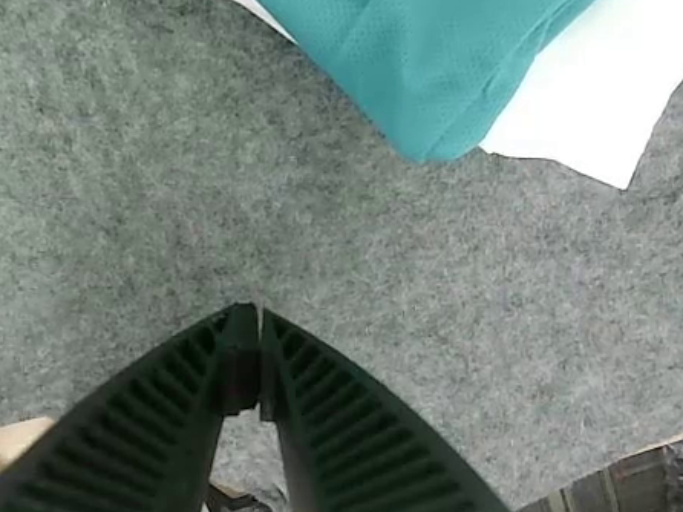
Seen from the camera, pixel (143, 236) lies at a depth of 9.3 inches.
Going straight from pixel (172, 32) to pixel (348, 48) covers 3.0 inches.
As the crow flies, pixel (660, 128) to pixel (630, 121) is 2.3 inches.
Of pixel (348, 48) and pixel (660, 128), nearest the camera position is pixel (348, 48).
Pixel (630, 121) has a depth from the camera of 7.8 inches.
